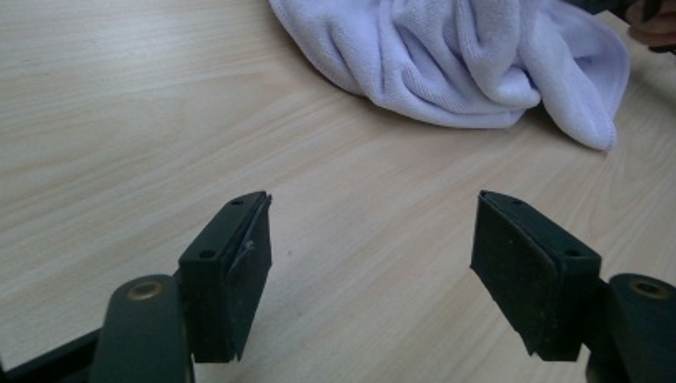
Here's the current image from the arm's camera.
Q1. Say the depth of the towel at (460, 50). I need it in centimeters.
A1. Maybe 20.9 cm.

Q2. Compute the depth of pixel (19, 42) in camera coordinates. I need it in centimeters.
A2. Roughly 17.0 cm from the viewpoint.

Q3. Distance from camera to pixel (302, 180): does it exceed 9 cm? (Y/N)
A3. Y

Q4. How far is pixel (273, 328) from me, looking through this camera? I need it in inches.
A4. The depth is 5.2 in.

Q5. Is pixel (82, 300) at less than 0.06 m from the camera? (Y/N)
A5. N

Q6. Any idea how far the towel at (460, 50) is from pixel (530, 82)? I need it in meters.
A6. It comes to 0.070 m.

